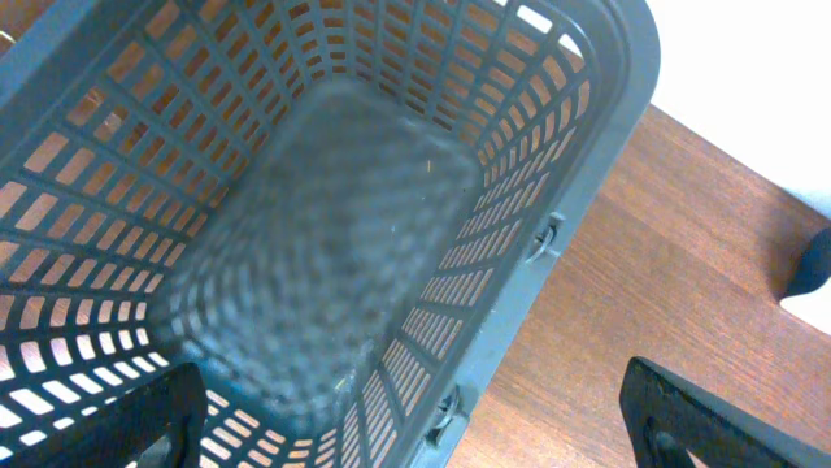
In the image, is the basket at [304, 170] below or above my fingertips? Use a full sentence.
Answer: The basket at [304, 170] appears above the fingertips in the image.
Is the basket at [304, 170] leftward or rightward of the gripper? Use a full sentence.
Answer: From the hand's current position, the basket at [304, 170] is to the left.
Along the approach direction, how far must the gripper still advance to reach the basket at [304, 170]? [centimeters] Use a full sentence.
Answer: The along-axis distance from the fingertips to the basket at [304, 170] works out to 39.3 cm.
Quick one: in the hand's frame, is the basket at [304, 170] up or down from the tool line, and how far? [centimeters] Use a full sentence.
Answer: The gripper's vertical error to the basket at [304, 170], expressed in its own frame, is 7.4 cm down.
